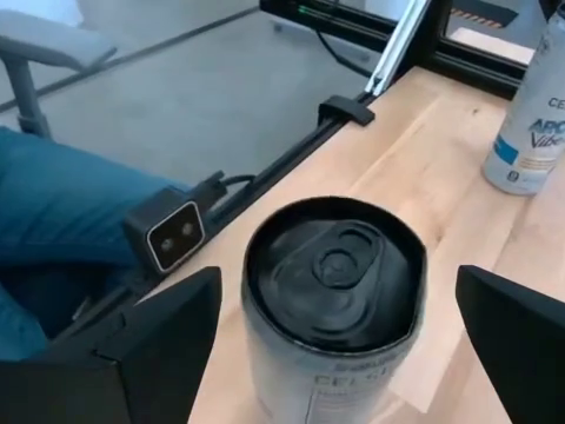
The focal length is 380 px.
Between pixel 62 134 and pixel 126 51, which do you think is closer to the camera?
pixel 62 134

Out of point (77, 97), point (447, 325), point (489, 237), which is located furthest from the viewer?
point (77, 97)

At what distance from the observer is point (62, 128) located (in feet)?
5.74

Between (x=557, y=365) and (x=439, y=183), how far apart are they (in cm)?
31.3

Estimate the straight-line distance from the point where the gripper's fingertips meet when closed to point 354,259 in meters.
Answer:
0.007

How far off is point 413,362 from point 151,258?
187 millimetres

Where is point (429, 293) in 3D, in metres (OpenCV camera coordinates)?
(0.110, 0.061, 0.277)

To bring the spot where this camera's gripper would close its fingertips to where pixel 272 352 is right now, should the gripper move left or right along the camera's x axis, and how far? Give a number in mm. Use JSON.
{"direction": "left", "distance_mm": 21}

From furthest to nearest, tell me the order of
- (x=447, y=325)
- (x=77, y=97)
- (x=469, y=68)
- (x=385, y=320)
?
(x=77, y=97) → (x=469, y=68) → (x=447, y=325) → (x=385, y=320)

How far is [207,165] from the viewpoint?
62.75 inches

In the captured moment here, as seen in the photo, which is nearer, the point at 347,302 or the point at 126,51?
the point at 347,302

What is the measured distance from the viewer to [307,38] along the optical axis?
96.80 inches

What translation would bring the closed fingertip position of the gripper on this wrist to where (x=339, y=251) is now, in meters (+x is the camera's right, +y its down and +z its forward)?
(-0.001, -0.007, 0.005)

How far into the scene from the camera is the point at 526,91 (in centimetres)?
29.1

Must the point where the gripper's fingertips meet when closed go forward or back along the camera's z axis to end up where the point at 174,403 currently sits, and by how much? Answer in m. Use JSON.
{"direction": "back", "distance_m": 0.029}

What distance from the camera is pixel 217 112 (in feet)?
6.08

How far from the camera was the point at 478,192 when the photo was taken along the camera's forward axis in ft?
1.15

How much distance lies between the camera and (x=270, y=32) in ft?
8.17

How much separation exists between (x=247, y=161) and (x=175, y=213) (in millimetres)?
1367

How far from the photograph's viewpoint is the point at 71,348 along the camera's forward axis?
0.208 feet

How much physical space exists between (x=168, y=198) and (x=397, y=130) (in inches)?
10.42

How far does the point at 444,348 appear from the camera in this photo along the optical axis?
24.9cm

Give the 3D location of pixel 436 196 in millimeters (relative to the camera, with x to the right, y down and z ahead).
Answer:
(144, -15, 345)

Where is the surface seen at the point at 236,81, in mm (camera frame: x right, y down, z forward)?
(-246, -697, 2055)

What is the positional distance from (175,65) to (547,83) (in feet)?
7.12

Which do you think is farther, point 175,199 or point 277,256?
point 175,199

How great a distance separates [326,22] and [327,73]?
165.7 cm
